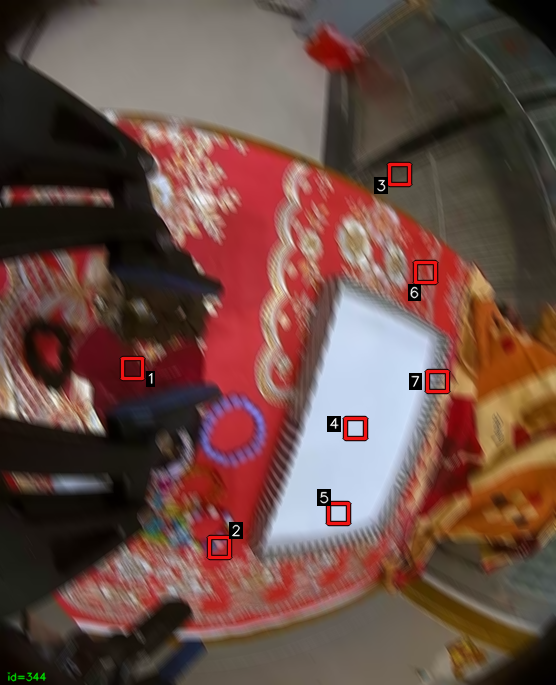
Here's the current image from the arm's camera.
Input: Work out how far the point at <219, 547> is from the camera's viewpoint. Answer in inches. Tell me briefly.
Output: 9.5 inches or so.
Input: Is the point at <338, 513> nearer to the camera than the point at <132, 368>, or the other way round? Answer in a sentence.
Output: That would be the point at <132, 368>.
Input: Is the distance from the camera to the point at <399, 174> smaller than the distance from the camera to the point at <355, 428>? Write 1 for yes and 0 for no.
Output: 0
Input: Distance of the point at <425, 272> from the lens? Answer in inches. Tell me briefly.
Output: About 14.1 inches from the camera.
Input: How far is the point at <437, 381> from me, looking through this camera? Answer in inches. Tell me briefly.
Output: Close to 13.1 inches.
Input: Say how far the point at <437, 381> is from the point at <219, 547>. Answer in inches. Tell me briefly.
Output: ~14.7 inches
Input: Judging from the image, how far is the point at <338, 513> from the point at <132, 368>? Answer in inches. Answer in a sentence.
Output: My estimate is 12.9 inches.
